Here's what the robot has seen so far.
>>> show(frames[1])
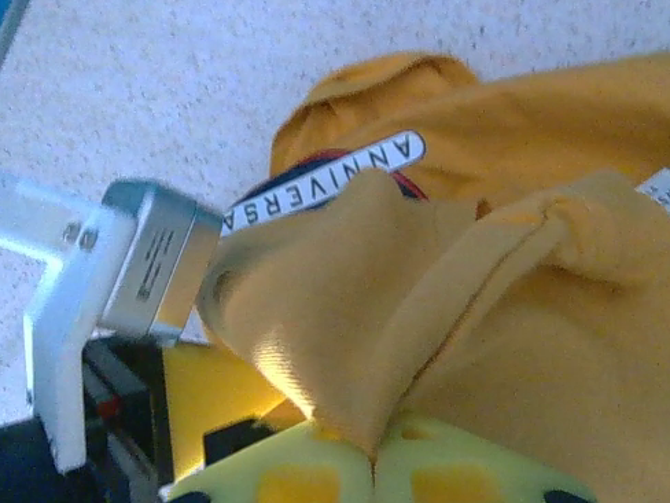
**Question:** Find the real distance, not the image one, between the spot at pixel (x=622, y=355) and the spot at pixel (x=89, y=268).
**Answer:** 7.3 in.

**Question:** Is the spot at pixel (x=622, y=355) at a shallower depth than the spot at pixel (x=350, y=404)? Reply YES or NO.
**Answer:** NO.

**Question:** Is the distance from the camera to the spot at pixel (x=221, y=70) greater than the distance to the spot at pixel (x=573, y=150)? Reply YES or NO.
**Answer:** YES.

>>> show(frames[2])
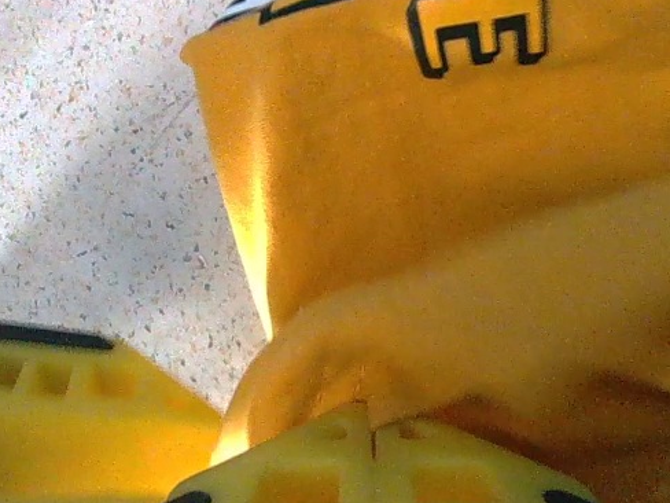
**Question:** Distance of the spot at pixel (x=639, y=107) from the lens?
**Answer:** 3.8 in.

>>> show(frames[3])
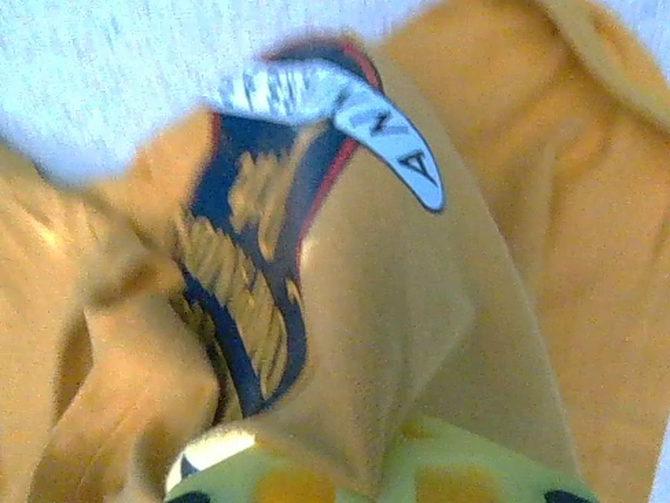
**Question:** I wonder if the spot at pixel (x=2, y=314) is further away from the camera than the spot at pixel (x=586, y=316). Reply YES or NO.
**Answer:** YES.

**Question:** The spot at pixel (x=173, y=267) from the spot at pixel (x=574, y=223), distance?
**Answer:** 6.9 in.

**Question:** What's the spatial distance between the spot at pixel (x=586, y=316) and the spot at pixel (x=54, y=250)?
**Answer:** 10.0 in.

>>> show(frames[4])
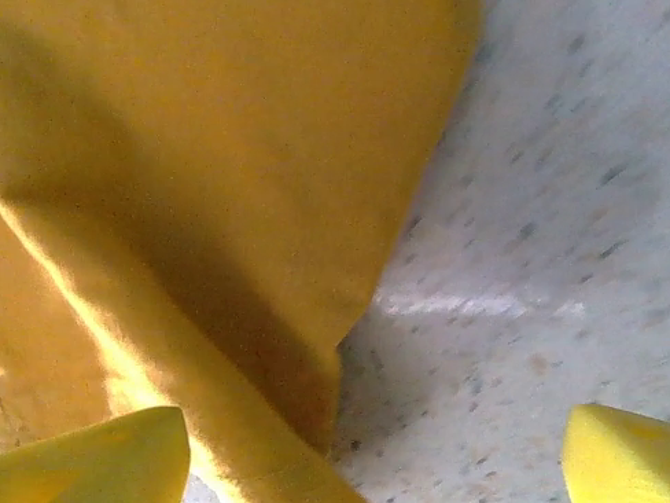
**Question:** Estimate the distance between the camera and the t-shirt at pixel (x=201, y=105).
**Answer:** 5.1 in.

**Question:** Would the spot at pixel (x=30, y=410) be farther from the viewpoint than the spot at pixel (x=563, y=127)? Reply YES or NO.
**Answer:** YES.

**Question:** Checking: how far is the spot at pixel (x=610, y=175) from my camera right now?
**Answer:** 4.3 in.

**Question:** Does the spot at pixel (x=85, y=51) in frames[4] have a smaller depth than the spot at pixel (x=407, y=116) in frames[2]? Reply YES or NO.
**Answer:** NO.

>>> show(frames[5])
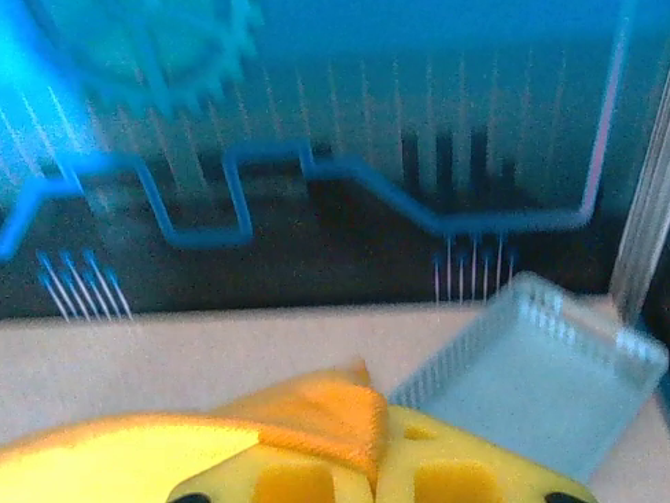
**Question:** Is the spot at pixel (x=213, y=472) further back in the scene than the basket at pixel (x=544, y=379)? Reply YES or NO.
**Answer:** NO.

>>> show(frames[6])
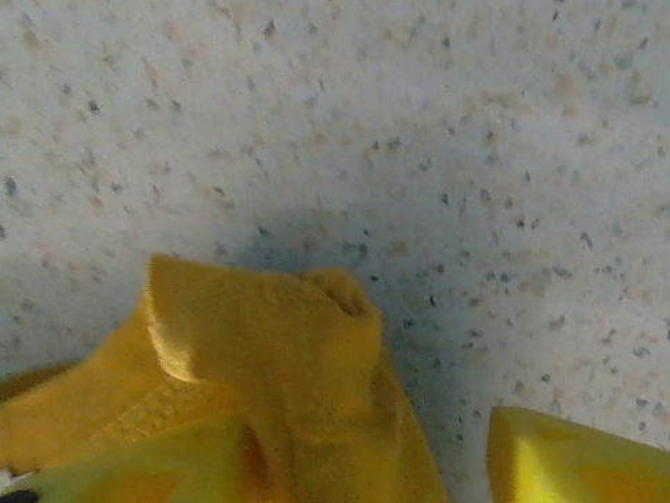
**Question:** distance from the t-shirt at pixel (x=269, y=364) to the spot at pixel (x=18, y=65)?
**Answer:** 3.8 in.

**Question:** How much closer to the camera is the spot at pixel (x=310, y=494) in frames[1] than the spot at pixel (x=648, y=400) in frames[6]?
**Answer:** 1.8 in.

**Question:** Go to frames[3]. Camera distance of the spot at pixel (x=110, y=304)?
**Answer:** 9.3 in.

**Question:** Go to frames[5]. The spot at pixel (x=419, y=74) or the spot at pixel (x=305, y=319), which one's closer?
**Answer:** The spot at pixel (x=419, y=74).

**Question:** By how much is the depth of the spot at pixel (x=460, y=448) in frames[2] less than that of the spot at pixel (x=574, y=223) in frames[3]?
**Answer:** 5.6 in.

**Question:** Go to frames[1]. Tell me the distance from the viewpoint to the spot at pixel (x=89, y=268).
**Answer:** 5.5 in.

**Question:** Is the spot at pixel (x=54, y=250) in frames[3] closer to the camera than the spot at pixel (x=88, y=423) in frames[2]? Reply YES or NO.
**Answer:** NO.

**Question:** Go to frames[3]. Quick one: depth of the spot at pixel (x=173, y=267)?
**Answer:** 9.7 in.

